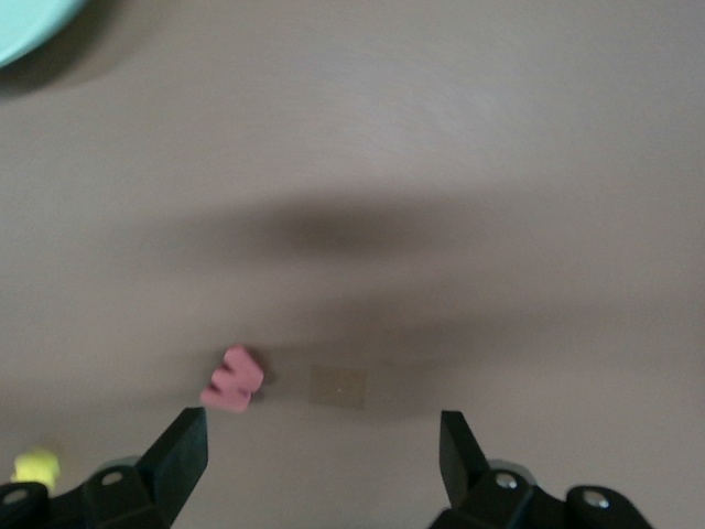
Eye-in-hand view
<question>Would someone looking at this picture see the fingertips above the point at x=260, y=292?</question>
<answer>No.</answer>
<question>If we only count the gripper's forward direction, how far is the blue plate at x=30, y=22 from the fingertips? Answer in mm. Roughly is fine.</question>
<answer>46 millimeters.</answer>
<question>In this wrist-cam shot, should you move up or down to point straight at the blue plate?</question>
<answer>Up.</answer>
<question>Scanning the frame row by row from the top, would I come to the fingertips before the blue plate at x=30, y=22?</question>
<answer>No.</answer>
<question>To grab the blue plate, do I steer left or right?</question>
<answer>Left.</answer>
